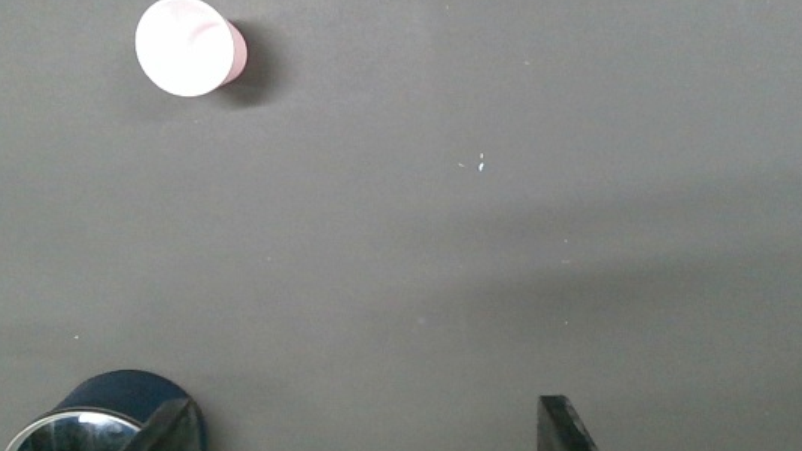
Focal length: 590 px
teleop here, will the cup at (x=188, y=50) fit between the pads at 4 cm open? Answer: nope
